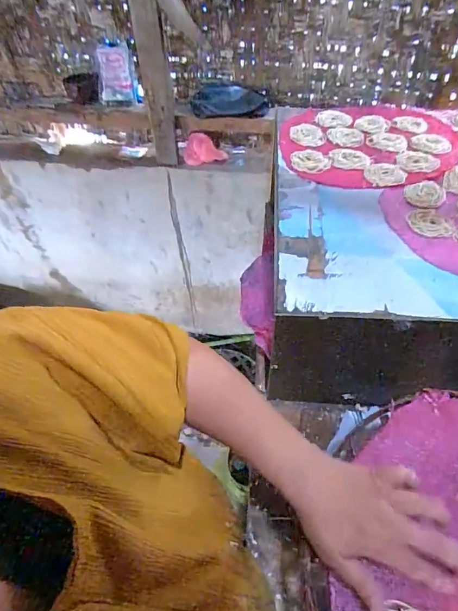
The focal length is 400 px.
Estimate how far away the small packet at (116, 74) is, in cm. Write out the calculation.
Opposite edges: (113, 45), (120, 103)
Physical span ≈ 15.5 cm
Span in the image = √((120 − 113)² + (103 − 45)²) = 58 px
Distance = focal length × physical span ÷ span in the image = 400 × 15.5 ÷ 58 = 106.9 cm
